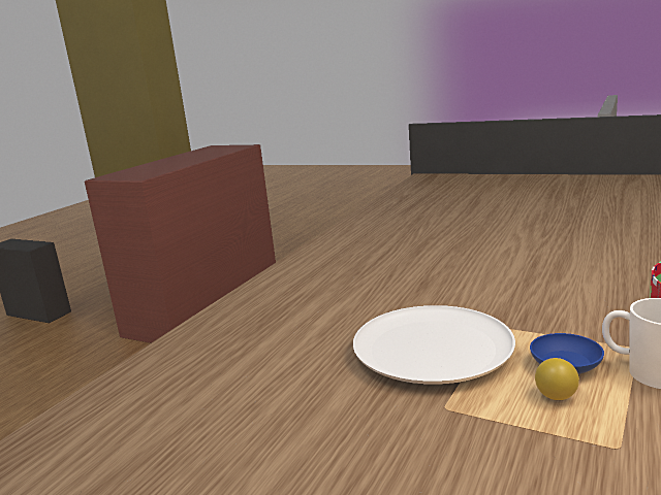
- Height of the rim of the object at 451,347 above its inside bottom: 0.7 in
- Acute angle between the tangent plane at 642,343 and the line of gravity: 3 deg
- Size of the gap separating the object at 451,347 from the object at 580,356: 0.9 in
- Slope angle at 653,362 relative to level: 87 deg
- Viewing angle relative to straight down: 72 deg
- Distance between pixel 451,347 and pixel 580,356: 7.7 in
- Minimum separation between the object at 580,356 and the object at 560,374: 0.4 in
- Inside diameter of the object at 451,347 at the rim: 10.0 in
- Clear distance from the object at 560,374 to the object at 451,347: 2.2 in
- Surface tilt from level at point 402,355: 0 deg
